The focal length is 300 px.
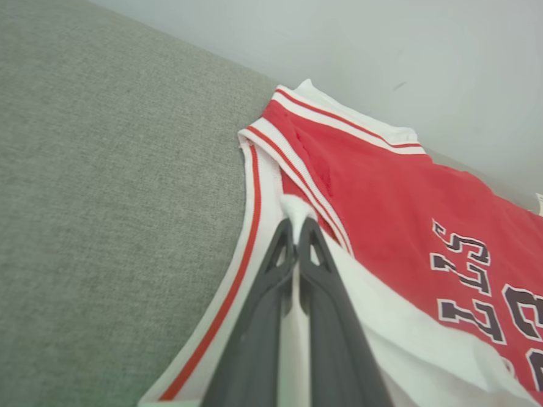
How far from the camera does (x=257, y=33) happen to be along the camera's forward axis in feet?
1.262

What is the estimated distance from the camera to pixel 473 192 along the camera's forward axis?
0.282 metres

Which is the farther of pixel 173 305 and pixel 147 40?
pixel 147 40

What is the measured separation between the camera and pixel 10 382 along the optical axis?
0.284 feet

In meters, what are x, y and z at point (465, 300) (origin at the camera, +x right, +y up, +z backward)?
(0.141, -0.070, -0.196)

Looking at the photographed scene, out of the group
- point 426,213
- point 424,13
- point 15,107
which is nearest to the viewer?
point 15,107

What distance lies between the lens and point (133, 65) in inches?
7.88

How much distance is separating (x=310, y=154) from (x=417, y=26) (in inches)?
11.50

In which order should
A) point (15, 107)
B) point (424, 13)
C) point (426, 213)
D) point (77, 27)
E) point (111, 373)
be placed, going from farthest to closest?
point (424, 13) > point (426, 213) > point (77, 27) > point (15, 107) > point (111, 373)

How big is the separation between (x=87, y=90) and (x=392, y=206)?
212 millimetres

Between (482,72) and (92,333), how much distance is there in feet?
1.780

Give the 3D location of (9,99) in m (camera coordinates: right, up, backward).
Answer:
(-0.123, 0.049, -0.143)

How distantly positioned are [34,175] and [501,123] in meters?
0.613

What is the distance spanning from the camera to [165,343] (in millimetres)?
109

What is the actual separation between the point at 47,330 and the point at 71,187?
6.0 cm

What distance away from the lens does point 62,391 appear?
9.0 centimetres

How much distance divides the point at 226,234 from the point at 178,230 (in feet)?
0.074

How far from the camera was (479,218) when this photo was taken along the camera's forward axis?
271 mm

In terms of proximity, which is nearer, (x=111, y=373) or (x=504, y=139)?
(x=111, y=373)

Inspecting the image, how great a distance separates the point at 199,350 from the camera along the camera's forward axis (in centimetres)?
11.0

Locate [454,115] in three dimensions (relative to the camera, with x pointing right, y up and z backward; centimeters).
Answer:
(30.2, 14.5, -46.5)

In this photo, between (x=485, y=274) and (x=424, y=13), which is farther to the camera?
(x=424, y=13)

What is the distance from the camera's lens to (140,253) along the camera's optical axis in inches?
4.90
